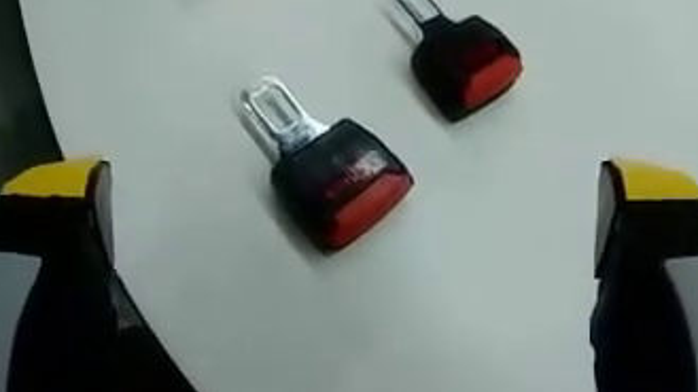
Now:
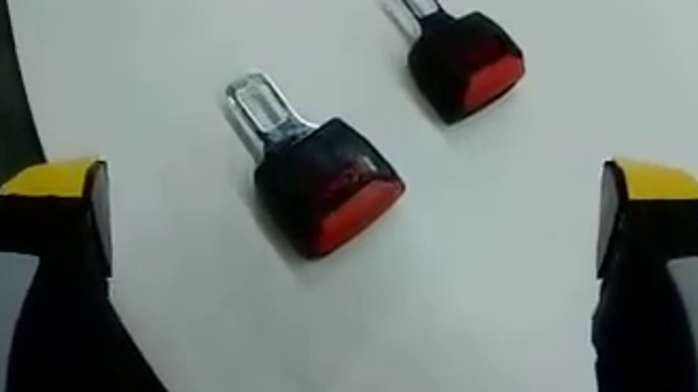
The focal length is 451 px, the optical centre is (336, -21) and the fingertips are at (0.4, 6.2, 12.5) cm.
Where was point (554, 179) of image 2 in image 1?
[553, 172]
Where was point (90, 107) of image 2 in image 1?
[106, 117]
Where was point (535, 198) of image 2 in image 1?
[536, 191]
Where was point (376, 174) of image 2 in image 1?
[387, 169]
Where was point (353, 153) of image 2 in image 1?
[363, 150]
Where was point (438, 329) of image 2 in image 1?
[448, 317]
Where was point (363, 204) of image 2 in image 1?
[375, 198]
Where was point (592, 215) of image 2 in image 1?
[592, 213]
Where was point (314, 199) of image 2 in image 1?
[327, 195]
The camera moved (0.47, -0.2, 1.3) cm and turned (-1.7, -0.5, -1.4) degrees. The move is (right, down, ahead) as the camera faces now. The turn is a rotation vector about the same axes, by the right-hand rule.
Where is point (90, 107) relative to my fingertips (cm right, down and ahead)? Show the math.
Same point in image 1: (106, 117)
Lens distortion: too large to triangulate
Depth by eye ≈ 19.6 cm
Right of the camera ≈ -12.4 cm
Down from the camera ≈ 6.4 cm
Offset = (right, down, depth) − fingertips = (-12.4, 6.4, 19.6) − (0.4, 6.2, 12.5) = (-12.8, 0.2, 7.1) cm
Between the fingers? no
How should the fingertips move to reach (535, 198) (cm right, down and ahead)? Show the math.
Same point in image 1: (536, 191)
Lens distortion: significant, but it mostly cancels in the depth
Corrected for the turn = (536, 191) rotated by (1.7, 0.5, 1.4) degrees = (533, 180)
Shift in y = 180 − 198 = -18 px
Pixels from centre = 180 − (-21) = 201 px
Depth = (focal length × move down − pixels from centre × move ahead) ÷ shift = (451 × (-0.2) − 201 × 1.3) ÷ (-18) = (-90.2 − 261.3) ÷ (-18) = -351.5 ÷ (-18) = 19.5 cm
Right of the camera ≈ 10.2 cm
Down from the camera ≈ 11.2 cm
Offset = (right, down, depth) − fingertips = (10.2, 11.2, 19.5) − (0.4, 6.2, 12.5) = (9.8, 5.0, 7.0) cm
Between the fingers? no
